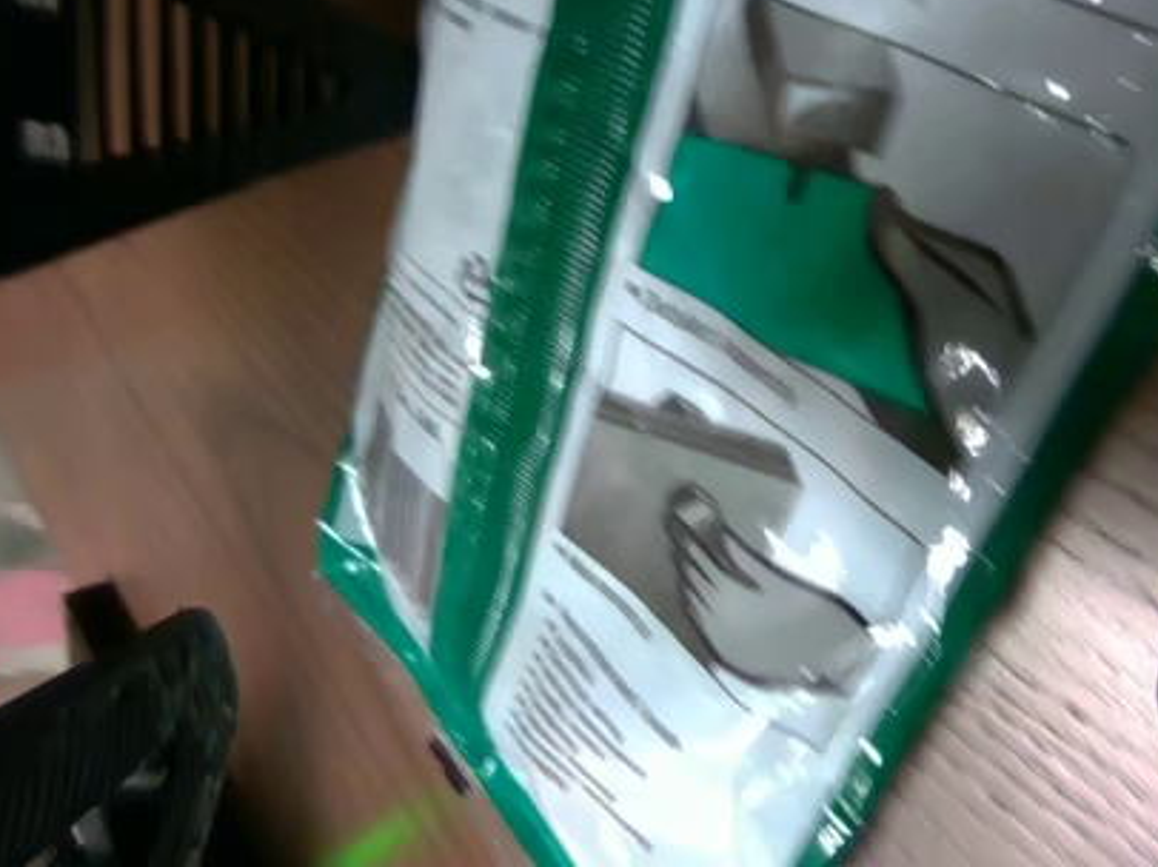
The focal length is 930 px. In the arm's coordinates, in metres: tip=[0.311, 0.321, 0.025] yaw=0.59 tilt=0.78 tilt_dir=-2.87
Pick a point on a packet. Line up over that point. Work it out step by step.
Packet: pixel (862, 86)
Going straight down, the gripper lands at: (836, 600)
Error right in the picture ~ 0.003 m
Error up in the picture ~ 0.060 m
Picture right, in the arm's axes = (cos(yaw), sin(yaw)) = (cos(0.59), sin(0.59)) = (0.831, 0.556)
Picture up, in the arm's axes = (-sin(yaw), cos(yaw)) = (-0.556, 0.831)
Move = error right * picture right + error up * picture up = 0.003 * (0.831, 0.556) + 0.060 * (-0.556, 0.831) = (-0.031, 0.052) m
Target = tip + move = (0.311, 0.321) + (-0.031, 0.052) = (0.280, 0.373) m
Distance to move = sqrt((-0.031)**2 + 0.052**2) = 0.061 m
Lined up to begin with (within 0.02 m)? 0.061 >= 0.02, so no
